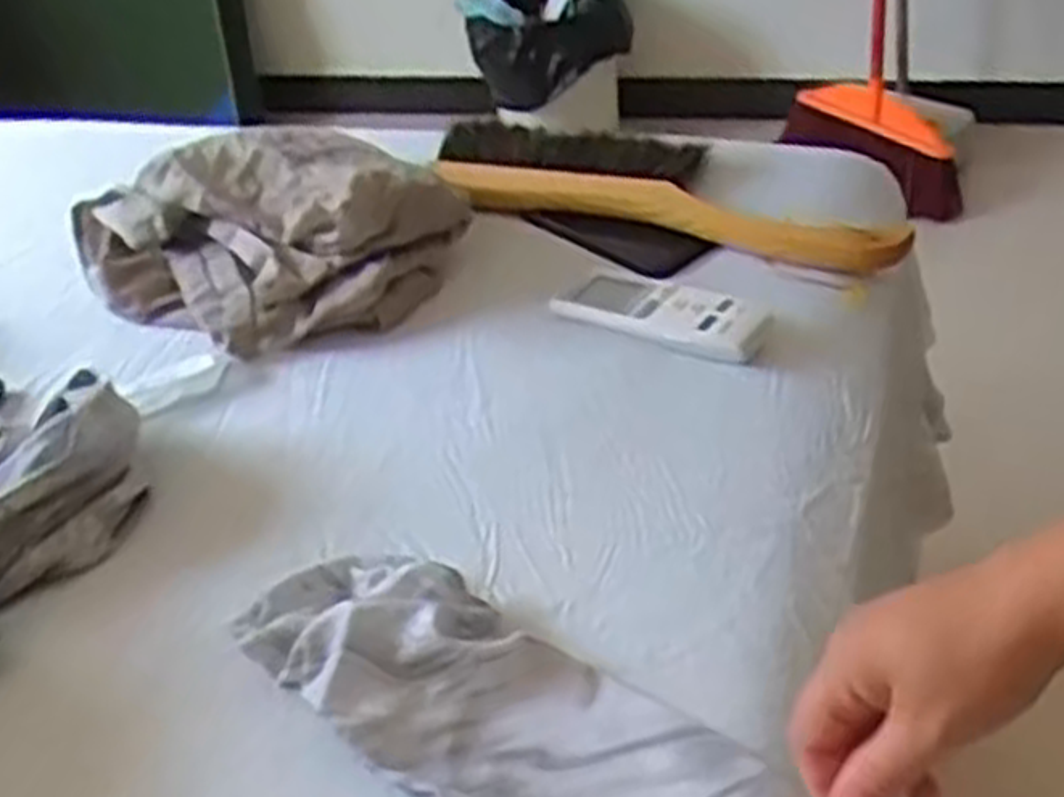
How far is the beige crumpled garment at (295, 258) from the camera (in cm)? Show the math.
Edges: (87, 278), (465, 194)
Actual size ~ 28.9 cm
Size in the image = sqrt((465 - 87)**2 + (278 - 194)**2) = 387 px
Focal length ~ 1220 px
Distance = focal length * actual size / size in the image = 1220 * 28.9 / 387 = 91.1 cm
